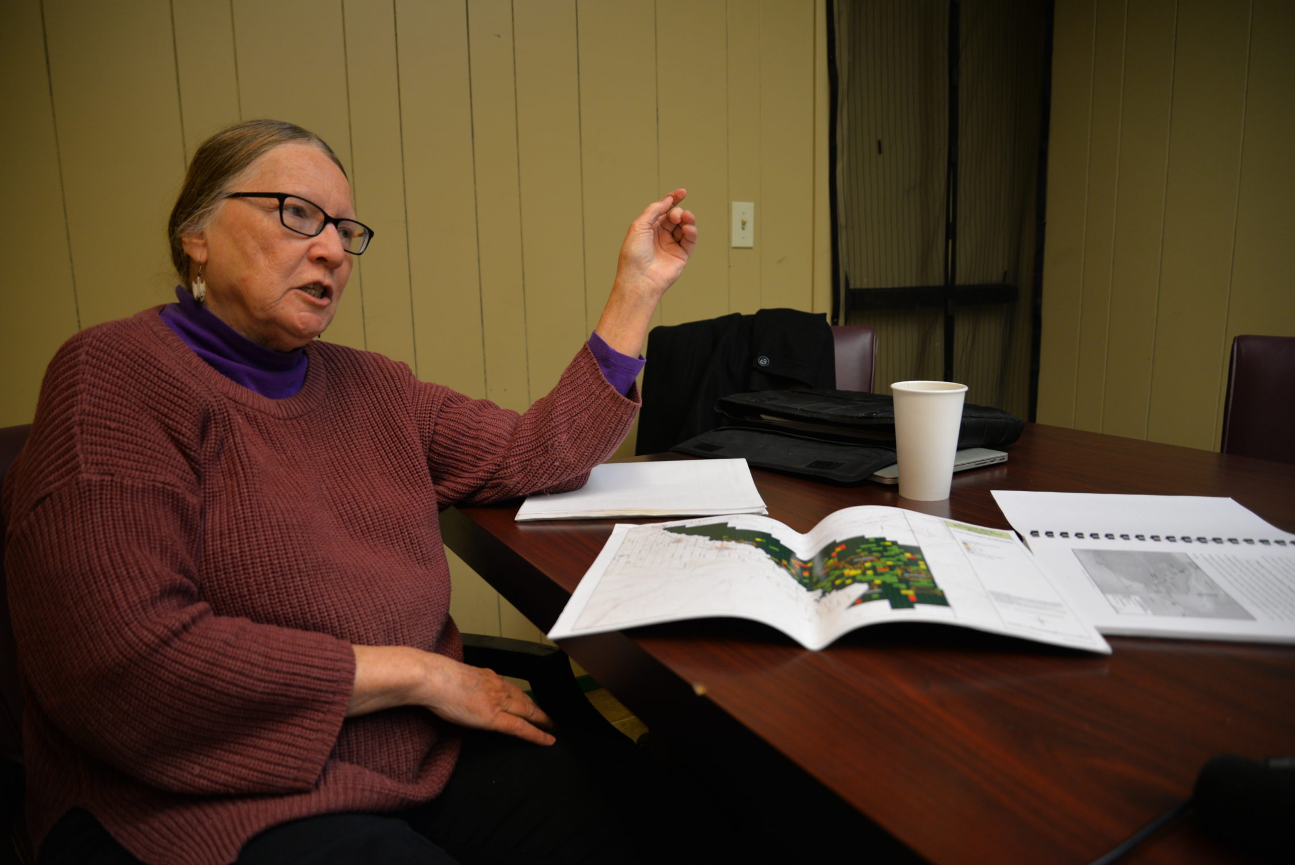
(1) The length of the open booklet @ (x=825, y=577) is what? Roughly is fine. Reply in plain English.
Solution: Physically, the open booklet @ (x=825, y=577) is about 37 centimetres in length.
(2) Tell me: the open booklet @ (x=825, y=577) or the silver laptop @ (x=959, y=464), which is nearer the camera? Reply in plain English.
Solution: Of the open booklet @ (x=825, y=577) and the silver laptop @ (x=959, y=464), the shallower in depth is the open booklet.
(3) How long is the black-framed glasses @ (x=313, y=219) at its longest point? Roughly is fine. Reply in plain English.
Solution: Tip to tip, the black-framed glasses @ (x=313, y=219) measures about 15 centimetres.
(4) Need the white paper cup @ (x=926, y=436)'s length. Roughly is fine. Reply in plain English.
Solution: Taking its longest dimension, the white paper cup @ (x=926, y=436) measures about 12 centimetres.
